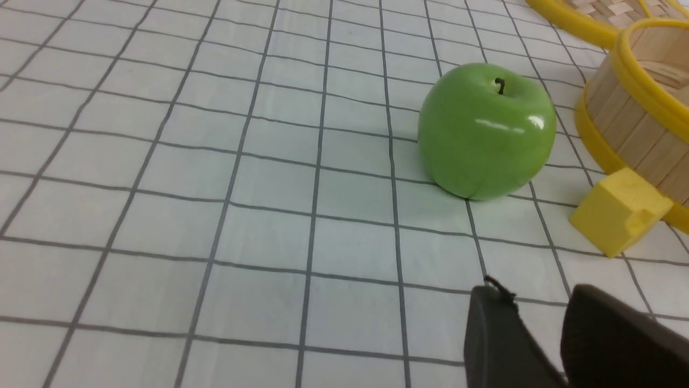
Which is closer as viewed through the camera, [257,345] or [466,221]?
[257,345]

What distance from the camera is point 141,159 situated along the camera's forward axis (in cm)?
27.2

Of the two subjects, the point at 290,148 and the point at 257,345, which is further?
the point at 290,148

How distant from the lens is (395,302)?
0.240 meters

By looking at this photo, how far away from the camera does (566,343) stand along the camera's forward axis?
11.1cm

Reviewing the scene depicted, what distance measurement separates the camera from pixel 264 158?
292 millimetres

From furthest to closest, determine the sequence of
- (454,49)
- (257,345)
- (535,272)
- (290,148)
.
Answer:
(454,49) → (290,148) → (535,272) → (257,345)

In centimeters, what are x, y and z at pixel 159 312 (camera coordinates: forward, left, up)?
(21.2, 8.2, -4.9)

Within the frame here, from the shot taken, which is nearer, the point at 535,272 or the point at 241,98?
the point at 535,272

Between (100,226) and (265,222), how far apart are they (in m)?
0.079

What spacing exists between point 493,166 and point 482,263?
0.054 meters

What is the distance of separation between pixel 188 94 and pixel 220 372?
0.192 meters

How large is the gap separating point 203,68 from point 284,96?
6.1 cm

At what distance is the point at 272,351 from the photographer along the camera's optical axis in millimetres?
210

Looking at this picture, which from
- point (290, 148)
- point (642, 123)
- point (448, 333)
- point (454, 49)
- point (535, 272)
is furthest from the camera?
point (454, 49)

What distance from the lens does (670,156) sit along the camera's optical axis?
0.315 m

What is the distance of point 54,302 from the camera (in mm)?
206

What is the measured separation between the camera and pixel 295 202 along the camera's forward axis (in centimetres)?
27.2

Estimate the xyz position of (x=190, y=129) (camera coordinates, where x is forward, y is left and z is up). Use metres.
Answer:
(0.298, 0.095, 0.043)

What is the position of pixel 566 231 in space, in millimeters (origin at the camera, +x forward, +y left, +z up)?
(303, -136, -20)

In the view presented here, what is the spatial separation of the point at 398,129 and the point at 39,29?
258mm

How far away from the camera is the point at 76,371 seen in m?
0.189

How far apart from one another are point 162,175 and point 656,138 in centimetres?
31.0
